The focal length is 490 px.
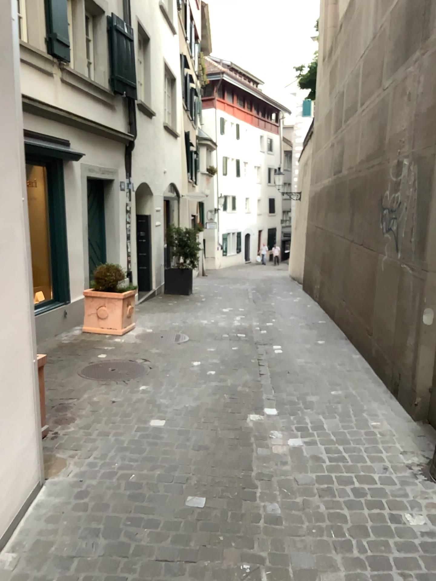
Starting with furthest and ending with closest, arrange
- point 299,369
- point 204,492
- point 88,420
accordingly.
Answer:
point 299,369 → point 88,420 → point 204,492

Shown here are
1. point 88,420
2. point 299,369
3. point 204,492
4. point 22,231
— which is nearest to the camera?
point 22,231

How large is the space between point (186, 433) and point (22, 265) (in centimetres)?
172

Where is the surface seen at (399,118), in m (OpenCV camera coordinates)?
(1.57, -1.49, 4.24)

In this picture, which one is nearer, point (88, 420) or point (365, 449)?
point (365, 449)

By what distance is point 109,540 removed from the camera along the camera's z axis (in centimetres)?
224

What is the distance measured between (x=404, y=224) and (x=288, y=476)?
2.37 meters

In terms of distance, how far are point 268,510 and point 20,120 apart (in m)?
2.28

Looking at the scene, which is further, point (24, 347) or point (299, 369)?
point (299, 369)

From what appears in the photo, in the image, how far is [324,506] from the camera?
2.58m

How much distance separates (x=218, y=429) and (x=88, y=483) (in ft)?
3.51

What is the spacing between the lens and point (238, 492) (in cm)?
269

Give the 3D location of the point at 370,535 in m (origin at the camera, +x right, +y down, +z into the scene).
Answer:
(0.73, 1.19, 2.35)

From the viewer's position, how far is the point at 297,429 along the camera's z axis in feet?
11.6

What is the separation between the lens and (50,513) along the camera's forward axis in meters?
2.44

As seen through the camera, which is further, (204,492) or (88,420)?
(88,420)

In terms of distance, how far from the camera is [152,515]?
8.05 feet

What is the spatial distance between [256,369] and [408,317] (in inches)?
64.1

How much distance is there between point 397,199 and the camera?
4262mm

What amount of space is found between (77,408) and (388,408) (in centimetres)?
244

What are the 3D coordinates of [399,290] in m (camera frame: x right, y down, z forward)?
(1.53, 0.01, 4.14)

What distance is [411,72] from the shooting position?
3.95m

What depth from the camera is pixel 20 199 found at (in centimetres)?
231
